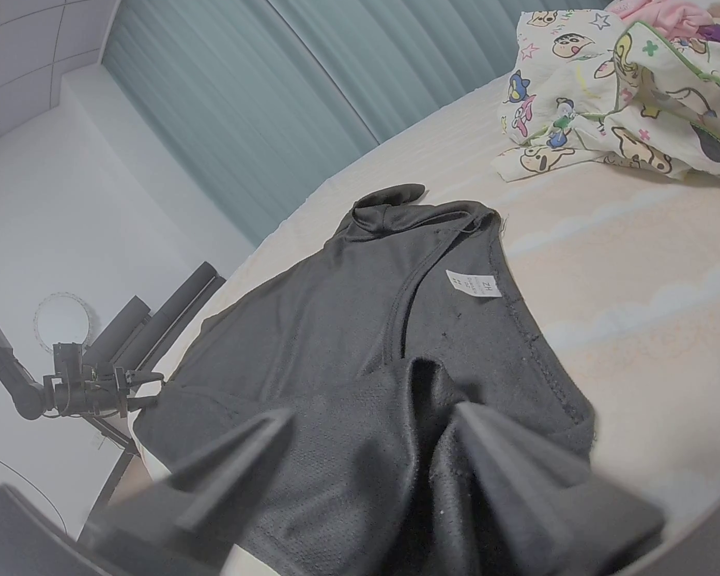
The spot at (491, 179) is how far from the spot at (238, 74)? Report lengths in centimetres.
200.6 centimetres.
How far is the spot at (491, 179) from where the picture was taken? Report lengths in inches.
9.9 inches.
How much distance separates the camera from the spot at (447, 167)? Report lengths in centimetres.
36.0 centimetres.
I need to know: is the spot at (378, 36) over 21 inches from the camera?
Yes.
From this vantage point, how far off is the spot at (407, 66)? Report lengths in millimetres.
1151 millimetres.
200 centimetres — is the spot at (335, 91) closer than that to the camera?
Yes.
